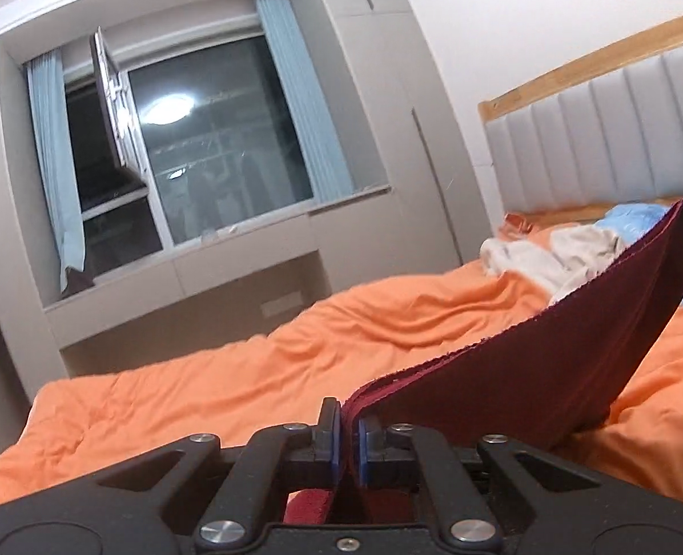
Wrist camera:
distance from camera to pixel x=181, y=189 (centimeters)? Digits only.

256.7

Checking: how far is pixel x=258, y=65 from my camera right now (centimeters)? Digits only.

270.1

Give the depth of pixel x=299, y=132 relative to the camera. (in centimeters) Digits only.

241.3

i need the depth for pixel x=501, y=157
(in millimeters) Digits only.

1675

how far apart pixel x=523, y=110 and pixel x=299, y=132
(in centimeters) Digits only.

134.6

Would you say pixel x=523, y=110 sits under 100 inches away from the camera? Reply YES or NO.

YES

